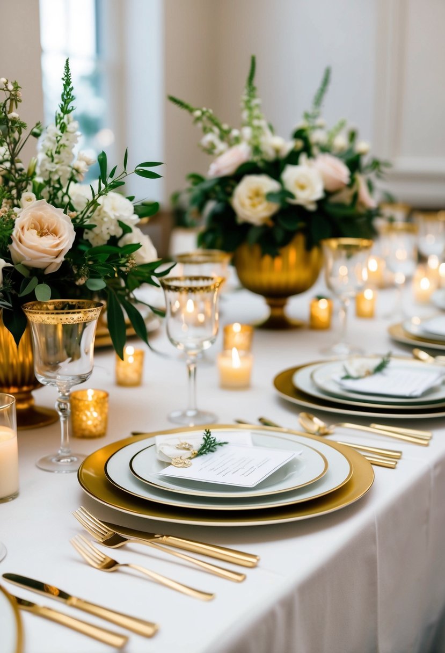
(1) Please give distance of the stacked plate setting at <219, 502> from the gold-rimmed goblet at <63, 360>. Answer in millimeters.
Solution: 266 mm
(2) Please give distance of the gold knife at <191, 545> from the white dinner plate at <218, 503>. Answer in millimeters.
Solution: 64 mm
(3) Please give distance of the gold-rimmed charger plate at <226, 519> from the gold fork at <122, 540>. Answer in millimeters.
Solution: 110 mm
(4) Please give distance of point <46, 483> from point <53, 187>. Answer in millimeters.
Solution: 409 mm
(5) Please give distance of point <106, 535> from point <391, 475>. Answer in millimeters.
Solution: 368 mm
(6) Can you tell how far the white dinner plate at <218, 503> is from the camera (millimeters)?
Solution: 1154 mm
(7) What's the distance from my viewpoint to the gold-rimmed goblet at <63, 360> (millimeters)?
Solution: 1282 mm
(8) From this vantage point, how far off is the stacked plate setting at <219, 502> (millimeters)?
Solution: 1156 mm
